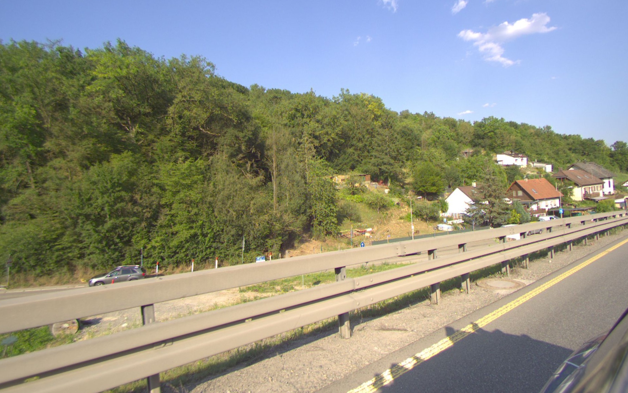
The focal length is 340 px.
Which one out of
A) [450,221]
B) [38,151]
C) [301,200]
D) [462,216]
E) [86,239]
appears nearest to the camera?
[86,239]

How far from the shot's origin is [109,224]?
3181 centimetres

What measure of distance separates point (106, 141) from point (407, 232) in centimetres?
4935

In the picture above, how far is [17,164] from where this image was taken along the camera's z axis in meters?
32.4

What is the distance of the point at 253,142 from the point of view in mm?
60167

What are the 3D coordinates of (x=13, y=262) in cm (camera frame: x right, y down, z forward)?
(-2779, 589, 3046)

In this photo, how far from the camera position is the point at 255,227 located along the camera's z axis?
126ft

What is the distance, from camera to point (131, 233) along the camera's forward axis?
38.8 meters

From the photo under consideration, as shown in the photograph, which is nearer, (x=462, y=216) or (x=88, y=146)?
(x=88, y=146)

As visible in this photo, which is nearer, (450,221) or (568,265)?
(568,265)

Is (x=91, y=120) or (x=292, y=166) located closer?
(x=91, y=120)

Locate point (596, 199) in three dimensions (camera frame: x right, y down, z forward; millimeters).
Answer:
(65257, 711, 79329)

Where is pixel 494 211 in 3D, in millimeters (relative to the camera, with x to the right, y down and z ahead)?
(30804, 2415, 58132)

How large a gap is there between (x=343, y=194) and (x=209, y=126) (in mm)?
28872

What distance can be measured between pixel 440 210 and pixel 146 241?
192 ft

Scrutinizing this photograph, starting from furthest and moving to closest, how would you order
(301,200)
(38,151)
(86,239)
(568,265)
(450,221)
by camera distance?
1. (450,221)
2. (301,200)
3. (38,151)
4. (86,239)
5. (568,265)

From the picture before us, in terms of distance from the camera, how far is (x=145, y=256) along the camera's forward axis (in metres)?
35.2

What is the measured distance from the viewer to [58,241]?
32.0 m

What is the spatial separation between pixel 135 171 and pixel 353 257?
2738 cm

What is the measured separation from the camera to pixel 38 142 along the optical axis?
34.9 metres

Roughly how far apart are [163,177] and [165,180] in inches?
66.3

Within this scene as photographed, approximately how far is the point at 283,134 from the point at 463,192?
4062cm

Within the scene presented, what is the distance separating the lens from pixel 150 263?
34593 mm
